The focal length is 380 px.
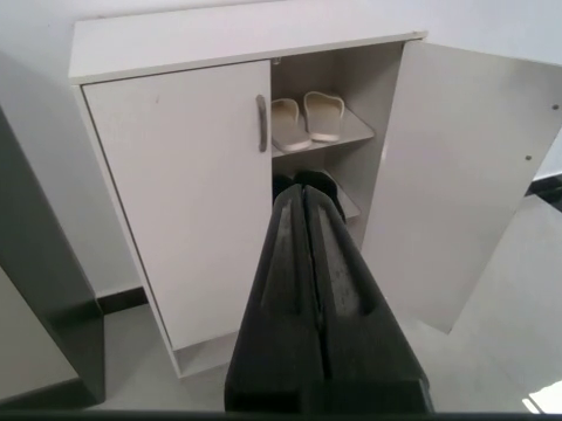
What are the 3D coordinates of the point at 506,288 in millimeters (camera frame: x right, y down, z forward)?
(751, 260, 1276)

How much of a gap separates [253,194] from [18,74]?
0.50 m

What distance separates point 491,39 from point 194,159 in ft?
3.05

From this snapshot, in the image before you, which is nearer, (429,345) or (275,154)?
(275,154)

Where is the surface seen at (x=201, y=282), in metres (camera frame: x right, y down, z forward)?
(-0.179, 0.164, 0.861)

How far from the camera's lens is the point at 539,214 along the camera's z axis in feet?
4.97

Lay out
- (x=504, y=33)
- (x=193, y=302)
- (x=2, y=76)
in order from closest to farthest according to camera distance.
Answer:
1. (x=2, y=76)
2. (x=193, y=302)
3. (x=504, y=33)

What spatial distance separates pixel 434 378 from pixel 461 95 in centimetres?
77.0

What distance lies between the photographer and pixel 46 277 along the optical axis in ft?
2.56

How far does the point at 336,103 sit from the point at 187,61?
41.3cm

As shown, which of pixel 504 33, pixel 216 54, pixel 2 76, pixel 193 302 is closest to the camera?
pixel 216 54

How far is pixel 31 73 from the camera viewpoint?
71.9cm

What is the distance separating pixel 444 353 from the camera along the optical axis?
1109 millimetres

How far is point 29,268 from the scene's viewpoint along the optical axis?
0.71m

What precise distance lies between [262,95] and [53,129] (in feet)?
1.60

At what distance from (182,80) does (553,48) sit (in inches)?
47.43

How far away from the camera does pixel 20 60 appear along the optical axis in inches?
27.63

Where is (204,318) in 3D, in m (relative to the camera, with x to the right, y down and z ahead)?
(-0.189, 0.268, 0.936)

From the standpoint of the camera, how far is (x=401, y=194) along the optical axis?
845mm

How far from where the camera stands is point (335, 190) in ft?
3.23

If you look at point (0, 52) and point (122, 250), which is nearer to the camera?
point (0, 52)

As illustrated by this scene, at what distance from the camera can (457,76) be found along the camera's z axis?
0.67 metres

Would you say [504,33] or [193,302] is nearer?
[193,302]
